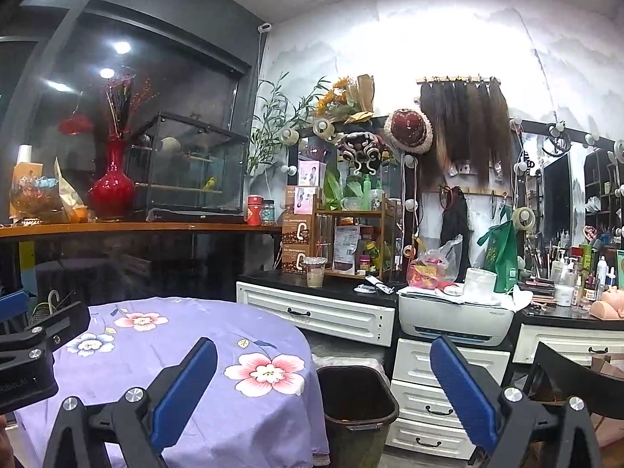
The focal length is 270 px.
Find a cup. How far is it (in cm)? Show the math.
Location: (313, 262)
Edge pixels: (315, 256), (315, 287)
Size in pixels = 287 − 256 = 31 px
True size ≈ 12.7 cm
Distance = focal length × true size / size in pixels = 270 × 12.7 / 31 = 110.6 cm
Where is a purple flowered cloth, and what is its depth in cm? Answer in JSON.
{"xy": [253, 434], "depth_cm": 29.5}
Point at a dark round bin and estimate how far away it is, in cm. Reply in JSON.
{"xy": [361, 407], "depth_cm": 80.3}
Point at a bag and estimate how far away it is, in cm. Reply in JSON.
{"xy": [501, 253], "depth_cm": 90.0}
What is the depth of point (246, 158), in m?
1.498
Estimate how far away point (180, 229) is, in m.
0.979
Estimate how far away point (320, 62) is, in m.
1.408
